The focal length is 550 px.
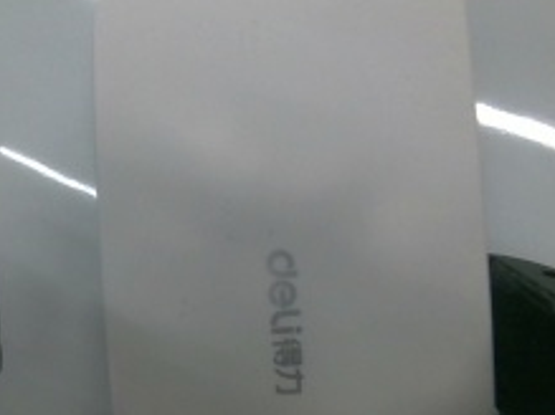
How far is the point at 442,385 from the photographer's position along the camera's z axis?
0.272ft

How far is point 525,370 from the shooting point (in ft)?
0.29

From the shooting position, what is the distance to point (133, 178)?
0.08 metres

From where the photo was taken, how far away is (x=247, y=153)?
3.31 inches

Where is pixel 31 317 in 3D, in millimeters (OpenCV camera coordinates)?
(-56, 25, 118)

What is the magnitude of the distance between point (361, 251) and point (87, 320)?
0.07 m

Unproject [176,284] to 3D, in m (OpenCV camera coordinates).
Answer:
(-0.015, 0.012, 0.082)

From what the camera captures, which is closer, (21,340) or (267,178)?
(267,178)

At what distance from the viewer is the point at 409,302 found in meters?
0.08

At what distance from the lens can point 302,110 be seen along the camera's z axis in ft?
0.33

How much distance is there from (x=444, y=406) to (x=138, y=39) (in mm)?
72

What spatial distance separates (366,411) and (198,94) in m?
0.05

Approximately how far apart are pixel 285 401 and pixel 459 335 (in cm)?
2.7

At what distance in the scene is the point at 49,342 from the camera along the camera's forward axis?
118mm

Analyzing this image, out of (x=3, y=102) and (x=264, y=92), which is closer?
(x=264, y=92)

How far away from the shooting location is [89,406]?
11.6 centimetres

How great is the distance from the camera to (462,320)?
0.09 metres

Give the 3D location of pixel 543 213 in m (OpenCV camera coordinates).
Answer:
(0.050, 0.001, 0.114)

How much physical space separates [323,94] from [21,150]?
0.07m

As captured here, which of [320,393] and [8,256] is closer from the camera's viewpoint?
[320,393]

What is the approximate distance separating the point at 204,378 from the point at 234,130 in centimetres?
3.8
